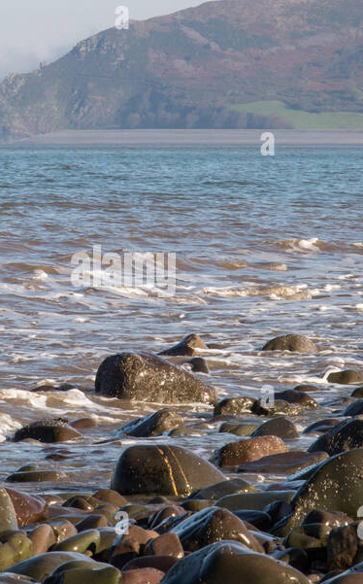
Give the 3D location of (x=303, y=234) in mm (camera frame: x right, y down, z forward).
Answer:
(2823, -1328, 26451)

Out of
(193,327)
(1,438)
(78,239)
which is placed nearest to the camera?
(1,438)

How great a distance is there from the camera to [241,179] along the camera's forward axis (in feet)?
184

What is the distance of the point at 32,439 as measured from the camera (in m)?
9.45

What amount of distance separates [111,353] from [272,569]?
8.00 meters

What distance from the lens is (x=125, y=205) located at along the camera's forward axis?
3499 cm

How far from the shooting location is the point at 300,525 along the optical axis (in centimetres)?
657

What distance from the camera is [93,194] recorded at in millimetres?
39853

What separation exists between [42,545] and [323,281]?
13.6 metres

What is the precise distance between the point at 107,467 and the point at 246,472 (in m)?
1.08

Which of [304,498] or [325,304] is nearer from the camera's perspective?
[304,498]

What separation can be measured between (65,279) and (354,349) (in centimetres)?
653

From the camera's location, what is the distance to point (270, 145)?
20296 millimetres

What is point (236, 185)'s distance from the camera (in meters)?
49.5

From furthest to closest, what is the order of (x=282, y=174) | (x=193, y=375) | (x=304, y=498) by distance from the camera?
1. (x=282, y=174)
2. (x=193, y=375)
3. (x=304, y=498)

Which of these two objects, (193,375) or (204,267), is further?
(204,267)

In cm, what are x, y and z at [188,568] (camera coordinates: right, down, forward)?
(3, 133, 542)

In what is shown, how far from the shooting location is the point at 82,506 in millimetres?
7349

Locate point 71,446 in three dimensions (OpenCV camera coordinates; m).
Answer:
(-0.92, 1.28, 9.32)

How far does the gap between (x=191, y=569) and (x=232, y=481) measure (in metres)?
2.32

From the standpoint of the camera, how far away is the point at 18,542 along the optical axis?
6241mm

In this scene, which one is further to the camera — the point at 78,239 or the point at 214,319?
the point at 78,239

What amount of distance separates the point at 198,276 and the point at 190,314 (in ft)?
13.1
